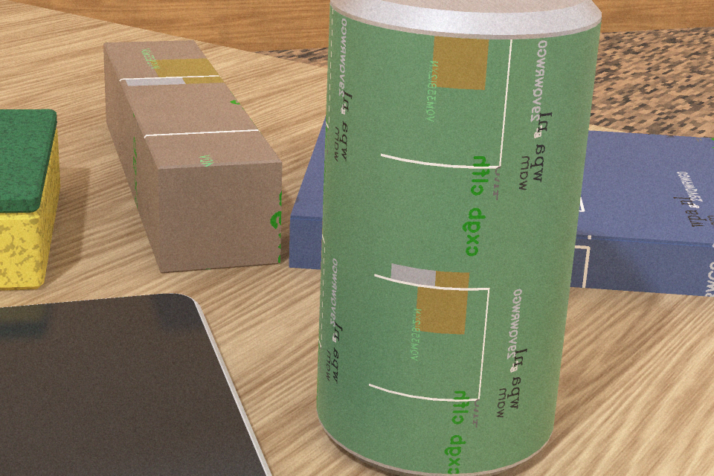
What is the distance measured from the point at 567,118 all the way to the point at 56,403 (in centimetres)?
15.5

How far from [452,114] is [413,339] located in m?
0.058

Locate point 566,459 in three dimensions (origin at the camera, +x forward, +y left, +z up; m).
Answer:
(0.330, -0.056, -0.059)

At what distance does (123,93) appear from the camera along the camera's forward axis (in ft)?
1.650

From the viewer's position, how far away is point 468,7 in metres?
0.275

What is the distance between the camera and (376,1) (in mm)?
280

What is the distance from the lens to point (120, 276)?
0.427m

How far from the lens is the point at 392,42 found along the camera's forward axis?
0.903 ft

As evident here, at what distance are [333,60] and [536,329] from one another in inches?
3.27

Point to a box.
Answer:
[192, 158]

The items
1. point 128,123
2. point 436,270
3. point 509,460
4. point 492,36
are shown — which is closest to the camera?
point 492,36

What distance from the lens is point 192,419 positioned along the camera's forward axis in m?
0.325

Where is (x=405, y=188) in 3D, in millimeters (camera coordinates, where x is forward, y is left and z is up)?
(285, -11, 12)

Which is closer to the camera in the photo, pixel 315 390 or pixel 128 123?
pixel 315 390

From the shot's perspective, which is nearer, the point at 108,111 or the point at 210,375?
the point at 210,375

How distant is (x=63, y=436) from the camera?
0.314 m

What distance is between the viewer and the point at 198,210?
425 millimetres

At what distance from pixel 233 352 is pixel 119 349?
0.121 ft
